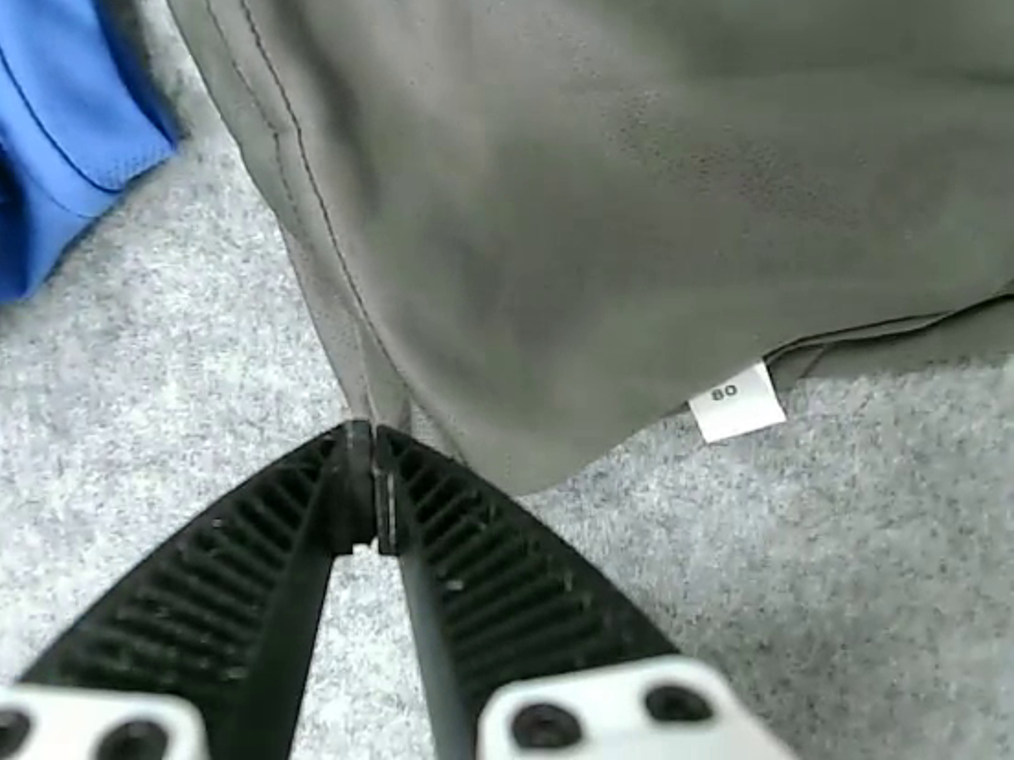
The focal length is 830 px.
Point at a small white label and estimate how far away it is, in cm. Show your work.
Pixel: (728, 406)
Opposite edges: (695, 418), (774, 389)
Apparent size = sqrt((774 - 695)^2 + (418 - 389)^2) = 84 px
True size: about 1.7 cm
Distance from the camera = focal length * true size / apparent size = 830 * 1.7 / 84 = 16.8 cm
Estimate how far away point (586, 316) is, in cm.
16.1
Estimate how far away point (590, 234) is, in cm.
16.0
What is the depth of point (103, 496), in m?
0.182
